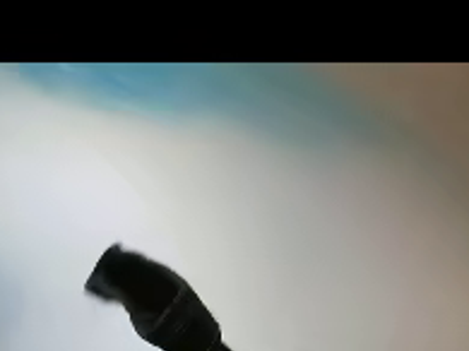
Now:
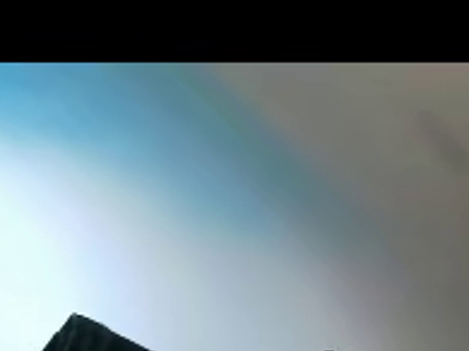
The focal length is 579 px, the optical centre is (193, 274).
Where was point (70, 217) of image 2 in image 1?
[206, 149]
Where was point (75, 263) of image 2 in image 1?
[213, 177]
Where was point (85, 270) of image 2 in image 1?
[219, 181]
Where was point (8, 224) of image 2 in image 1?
[170, 158]
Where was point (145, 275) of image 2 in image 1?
[257, 181]
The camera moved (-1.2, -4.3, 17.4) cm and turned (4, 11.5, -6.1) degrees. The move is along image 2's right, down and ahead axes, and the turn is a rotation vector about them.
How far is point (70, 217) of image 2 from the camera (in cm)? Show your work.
In image 1: (206, 149)
Lens distortion: small
Without the rotation = (206, 149) rotated by (-4, -11.5, 6.1) degrees = (101, 185)
Shift in y = 185 - 217 = -32 px
Pixels from centre = 185 - 274 = -89 px
Depth = (focal length * move down - pixels from centre * move ahead) / shift = (579 * (-4.3) - (-89) * 17.4) / (-32) = (-2489.7 - (-1548.6)) / (-32) = -941.1 / (-32) = 29.4 cm
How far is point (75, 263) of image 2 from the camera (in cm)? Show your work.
In image 1: (213, 177)
Lens distortion: small
Without the rotation = (213, 177) rotated by (-4, -11.5, 6.1) degrees = (105, 214)
Shift in y = 214 - 263 = -49 px
Pixels from centre = 214 - 274 = -60 px
Depth = (focal length * move down - pixels from centre * move ahead) / shift = (579 * (-4.3) - (-60) * 17.4) / (-49) = (-2489.7 - (-1044)) / (-49) = -1445.7 / (-49) = 29.5 cm
